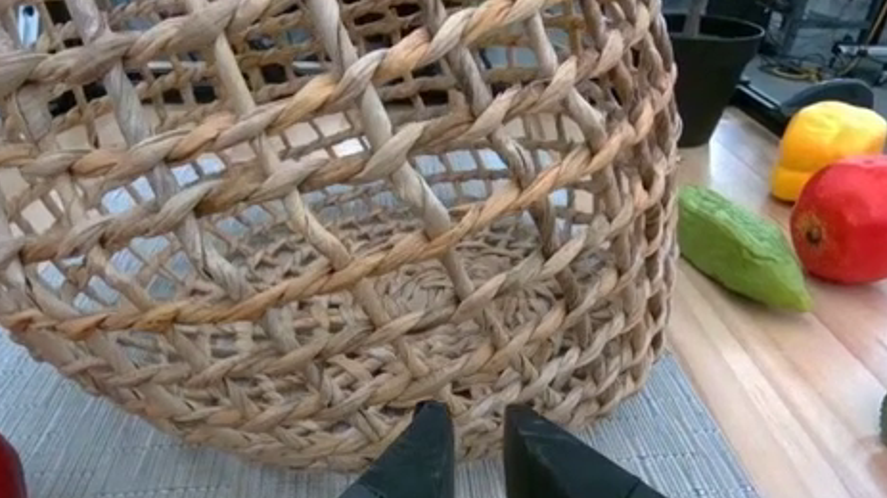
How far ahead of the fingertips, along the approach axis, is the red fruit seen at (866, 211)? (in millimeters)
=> 257 mm
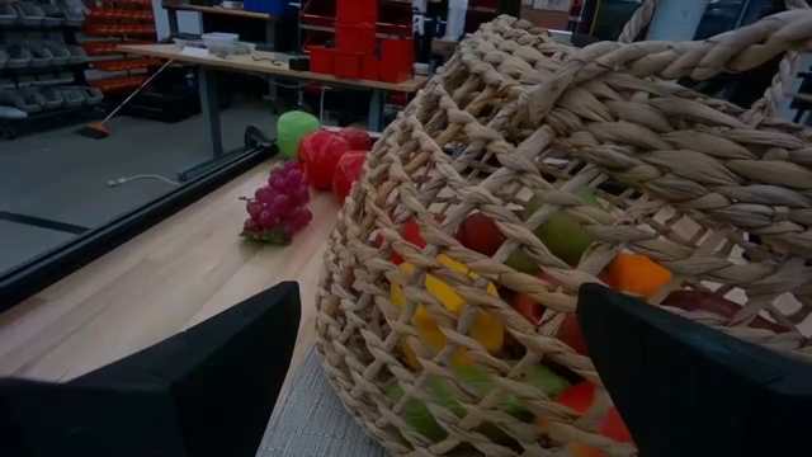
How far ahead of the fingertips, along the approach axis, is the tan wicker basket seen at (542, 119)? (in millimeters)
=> 54 mm
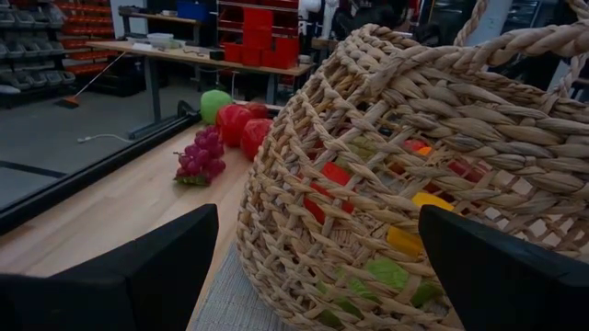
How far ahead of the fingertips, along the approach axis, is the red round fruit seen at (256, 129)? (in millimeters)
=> 429 mm
